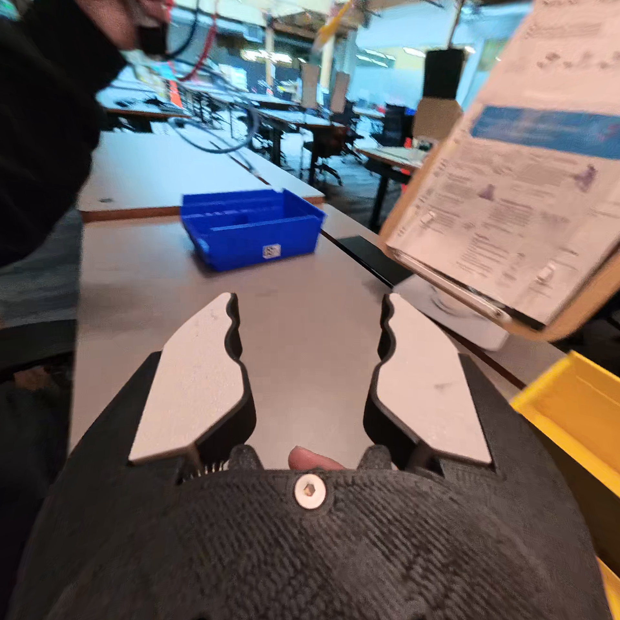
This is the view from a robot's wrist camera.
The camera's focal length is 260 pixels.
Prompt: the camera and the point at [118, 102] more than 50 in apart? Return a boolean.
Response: true

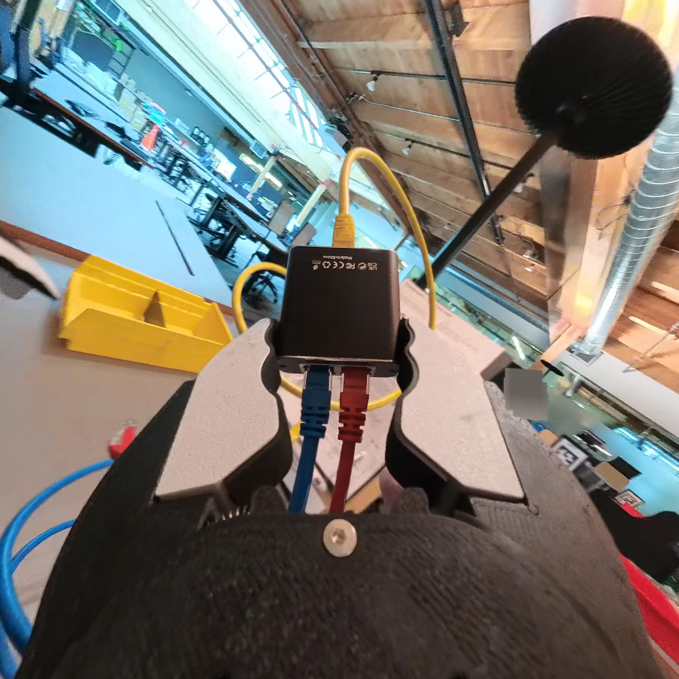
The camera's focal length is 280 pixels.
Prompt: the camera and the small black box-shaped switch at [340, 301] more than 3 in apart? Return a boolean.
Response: true

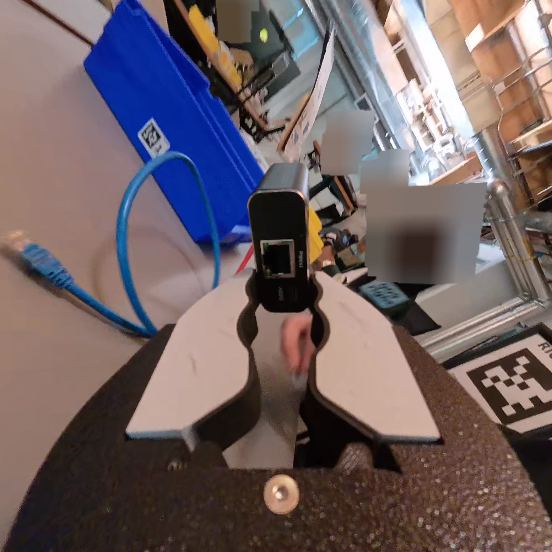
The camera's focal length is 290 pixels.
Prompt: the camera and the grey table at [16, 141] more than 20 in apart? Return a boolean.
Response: false

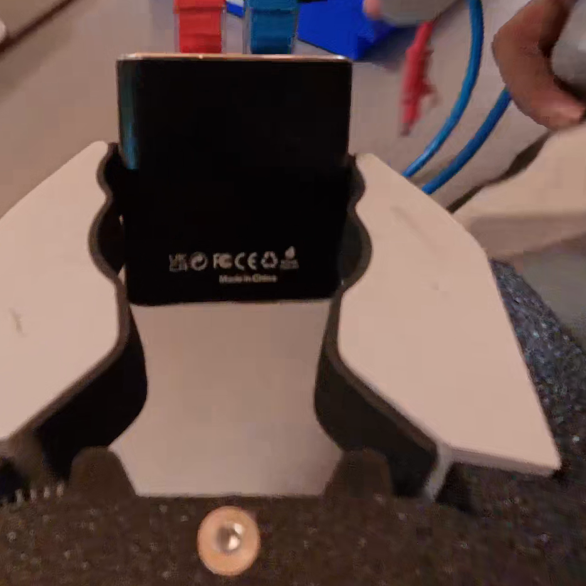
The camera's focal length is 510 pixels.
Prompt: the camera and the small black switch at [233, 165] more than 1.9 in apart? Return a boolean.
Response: true

